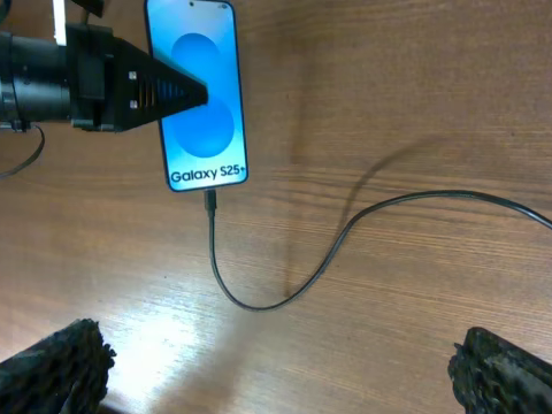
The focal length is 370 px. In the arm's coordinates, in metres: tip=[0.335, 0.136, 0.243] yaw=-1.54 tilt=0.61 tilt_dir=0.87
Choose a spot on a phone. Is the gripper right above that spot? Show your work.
Phone: at (192, 27)
Spot straight below the gripper: (424, 239)
Error right in the image: about -0.170 m
Error up in the image: about 0.174 m
Image right, in the arm's axes = (cos(yaw), sin(yaw)) = (cos(-1.54), sin(-1.54)) = (0.031, -1.000)
Image up, in the arm's axes = (-sin(yaw), cos(yaw)) = (1.000, 0.031)
Move = error right * image right + error up * image up = -0.170 * (0.031, -1.000) + 0.174 * (1.000, 0.031) = (0.169, 0.175) m
New position = tip + move = (0.335, 0.136) + (0.169, 0.175) = (0.504, 0.311) m
Length of the move = sqrt(0.169^2 + 0.175^2) = 0.243 m
Lined up (within 0.02 m)? 0.243 >= 0.02, so no
